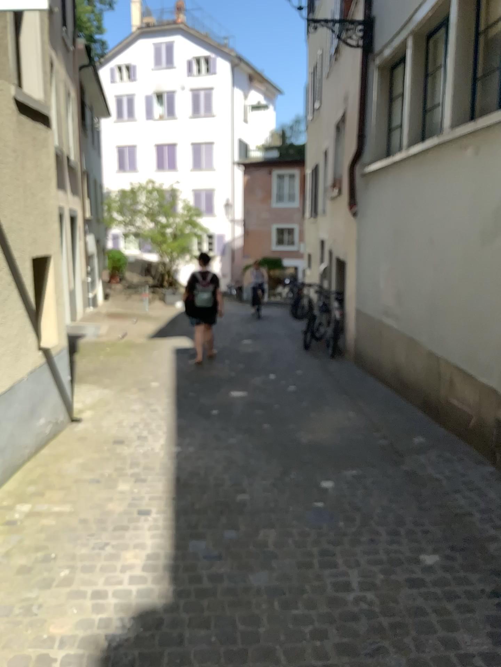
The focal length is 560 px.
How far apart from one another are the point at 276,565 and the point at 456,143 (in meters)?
3.44

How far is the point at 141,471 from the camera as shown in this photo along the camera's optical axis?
3.91 meters

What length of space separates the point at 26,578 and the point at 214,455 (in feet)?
6.05

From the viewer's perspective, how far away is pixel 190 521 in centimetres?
316

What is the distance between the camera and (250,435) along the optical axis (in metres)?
4.77

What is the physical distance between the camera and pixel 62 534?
3.00 m

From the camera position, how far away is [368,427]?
4938 mm

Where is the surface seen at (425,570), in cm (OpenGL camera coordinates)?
(83, -115, -270)

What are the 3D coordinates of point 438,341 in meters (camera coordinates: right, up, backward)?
(1.61, -0.08, -4.87)

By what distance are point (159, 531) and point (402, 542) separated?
129 centimetres

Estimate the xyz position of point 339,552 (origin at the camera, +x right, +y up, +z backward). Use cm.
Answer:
(44, -112, -285)

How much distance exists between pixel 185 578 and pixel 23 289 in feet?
7.89

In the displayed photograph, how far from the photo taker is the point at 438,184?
15.4ft

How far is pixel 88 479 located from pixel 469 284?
3.12m

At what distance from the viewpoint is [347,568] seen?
270 cm

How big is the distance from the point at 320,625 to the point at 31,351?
112 inches

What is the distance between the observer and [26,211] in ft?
14.0

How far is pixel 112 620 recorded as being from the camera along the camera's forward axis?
2303mm
